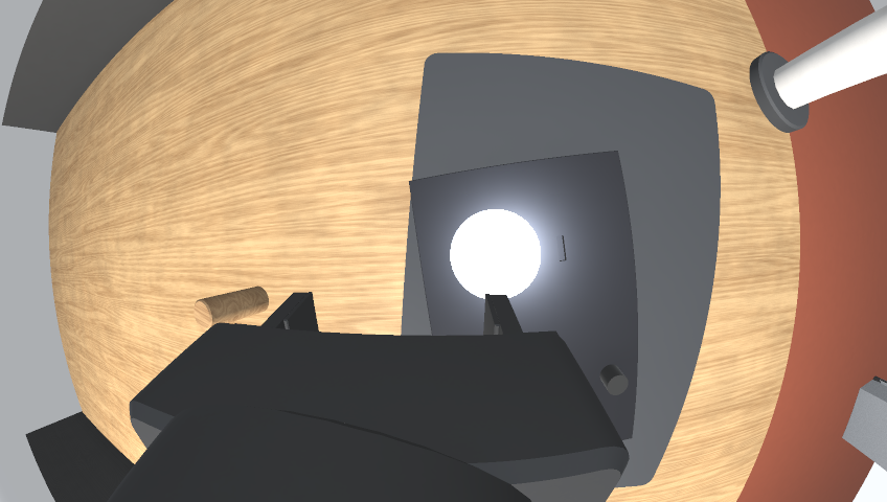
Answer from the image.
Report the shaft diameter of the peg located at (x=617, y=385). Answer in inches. About 0.6 in
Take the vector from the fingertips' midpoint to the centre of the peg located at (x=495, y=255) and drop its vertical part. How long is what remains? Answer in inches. About 1.8 in
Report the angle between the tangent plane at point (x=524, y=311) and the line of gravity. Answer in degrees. About 90 degrees
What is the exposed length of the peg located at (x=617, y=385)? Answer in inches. About 0.7 in
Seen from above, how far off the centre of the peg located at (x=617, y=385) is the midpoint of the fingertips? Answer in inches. About 5.2 in
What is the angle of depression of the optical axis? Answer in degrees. About 79 degrees
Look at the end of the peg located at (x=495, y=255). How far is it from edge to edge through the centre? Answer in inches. About 2.0 in
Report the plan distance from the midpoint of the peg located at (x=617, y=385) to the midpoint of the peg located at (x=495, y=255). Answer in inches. About 4.4 in
